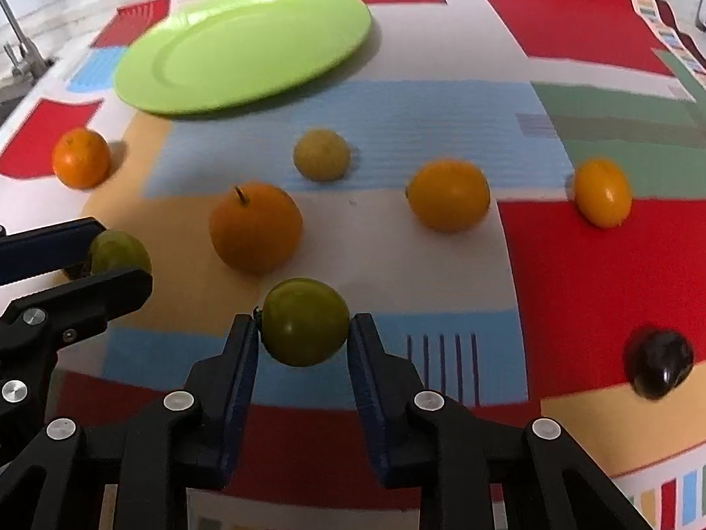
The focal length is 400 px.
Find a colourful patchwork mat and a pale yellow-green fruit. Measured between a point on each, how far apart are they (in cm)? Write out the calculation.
Colourful patchwork mat: pixel (620, 278), depth ≈ 14.2 cm
Pale yellow-green fruit: pixel (321, 153), depth ≈ 19.1 cm
Gap in the image plane ≈ 15.3 cm
Depth gap = 19.1 - 14.2 = 4.9 cm
Total distance = √(gap in the image plane² + depth gap²) = √(15.3² + 4.9²) = 16.1 cm
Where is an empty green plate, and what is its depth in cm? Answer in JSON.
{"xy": [242, 55], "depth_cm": 29.9}
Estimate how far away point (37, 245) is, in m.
0.127
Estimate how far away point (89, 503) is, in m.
0.052
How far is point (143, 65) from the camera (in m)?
0.305
